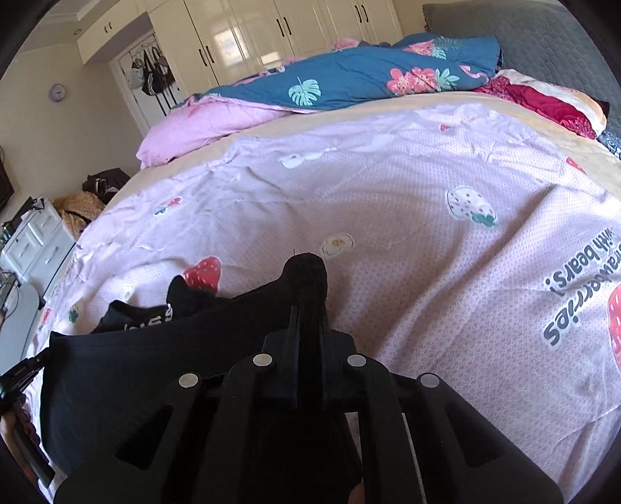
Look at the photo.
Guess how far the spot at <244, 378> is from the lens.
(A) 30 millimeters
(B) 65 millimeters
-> B
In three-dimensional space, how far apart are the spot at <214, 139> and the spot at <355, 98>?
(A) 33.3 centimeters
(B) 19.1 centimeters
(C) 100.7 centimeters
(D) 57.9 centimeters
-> D
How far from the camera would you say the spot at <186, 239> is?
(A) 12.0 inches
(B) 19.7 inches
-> A
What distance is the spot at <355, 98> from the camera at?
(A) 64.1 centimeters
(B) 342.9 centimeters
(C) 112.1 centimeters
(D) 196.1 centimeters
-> A
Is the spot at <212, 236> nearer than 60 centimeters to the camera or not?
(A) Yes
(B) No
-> A
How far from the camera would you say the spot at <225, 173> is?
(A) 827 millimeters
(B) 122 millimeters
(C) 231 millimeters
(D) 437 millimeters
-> D
